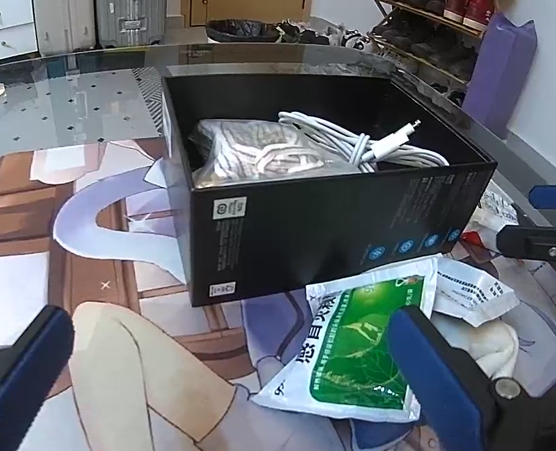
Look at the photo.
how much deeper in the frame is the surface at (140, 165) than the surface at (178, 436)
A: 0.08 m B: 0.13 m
B
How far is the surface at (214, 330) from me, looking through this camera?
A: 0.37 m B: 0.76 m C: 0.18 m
C
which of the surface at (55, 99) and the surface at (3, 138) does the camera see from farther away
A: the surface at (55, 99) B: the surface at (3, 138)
A
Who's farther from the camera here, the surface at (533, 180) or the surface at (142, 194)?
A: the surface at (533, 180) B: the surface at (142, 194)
A
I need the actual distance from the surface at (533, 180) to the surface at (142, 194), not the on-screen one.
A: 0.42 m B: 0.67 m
A
